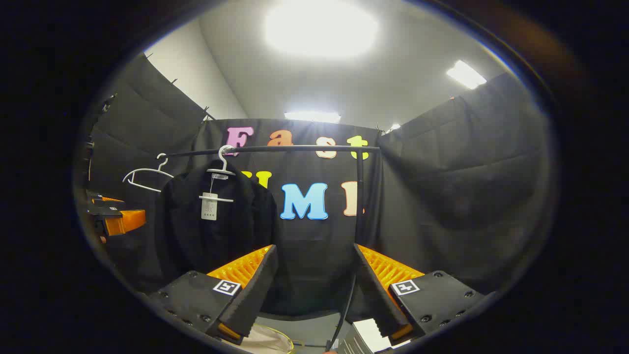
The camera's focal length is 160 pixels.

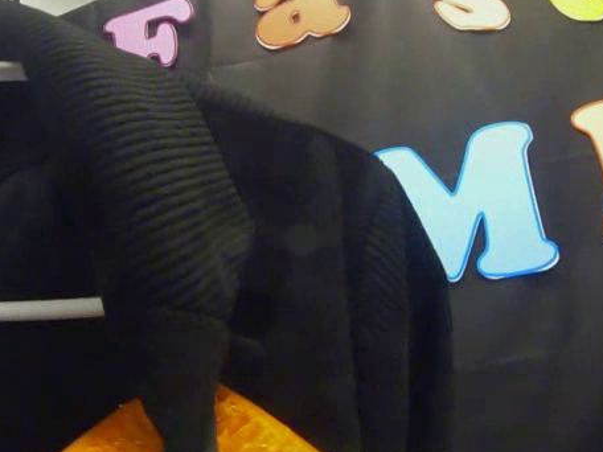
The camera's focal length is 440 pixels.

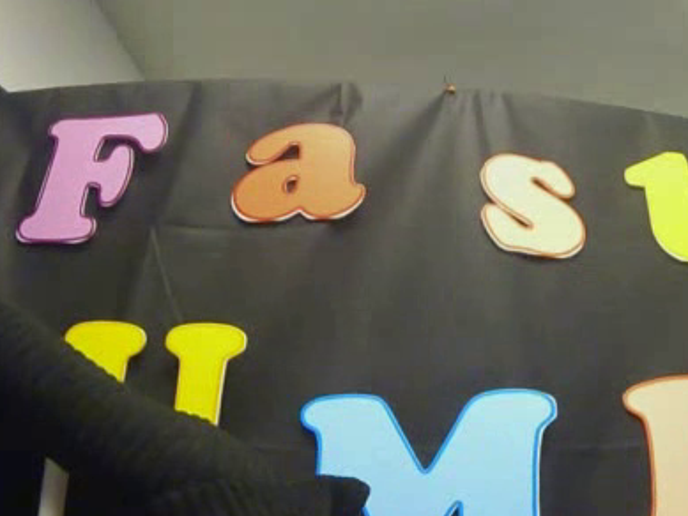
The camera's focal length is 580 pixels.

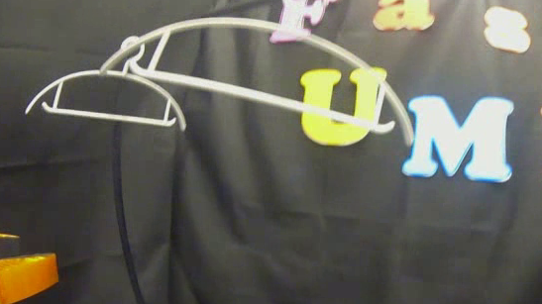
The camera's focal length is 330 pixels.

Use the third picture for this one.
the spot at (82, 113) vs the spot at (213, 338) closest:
spot at (213, 338)
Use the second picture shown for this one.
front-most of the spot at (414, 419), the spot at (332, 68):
spot at (414, 419)
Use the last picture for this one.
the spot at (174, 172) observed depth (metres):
1.2
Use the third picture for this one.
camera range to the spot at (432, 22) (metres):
2.1
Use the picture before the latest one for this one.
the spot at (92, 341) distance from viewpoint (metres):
0.8
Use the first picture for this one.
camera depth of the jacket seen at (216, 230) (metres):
0.4
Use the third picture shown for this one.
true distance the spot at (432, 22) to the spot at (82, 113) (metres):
1.6
